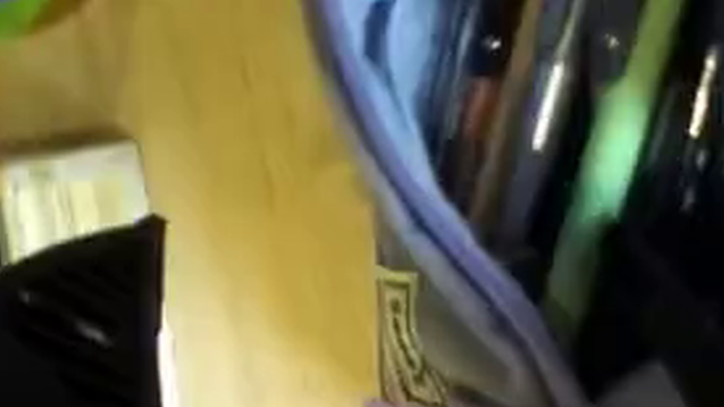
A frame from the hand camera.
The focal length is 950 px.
How far is the point at (295, 203) from where the picture was taken? [centimetres] Format: JSON
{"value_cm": 32.2}
Do you think the point at (226, 40) or the point at (444, 250) is closer to the camera? Format: JSON
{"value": "point at (444, 250)"}
Okay, how far behind the point at (281, 48) does the point at (121, 143) sit? [centimetres] Format: JSON
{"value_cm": 4.8}
What's the distance from my viewpoint to the point at (184, 382)? [centimetres] Format: JSON
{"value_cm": 36.7}
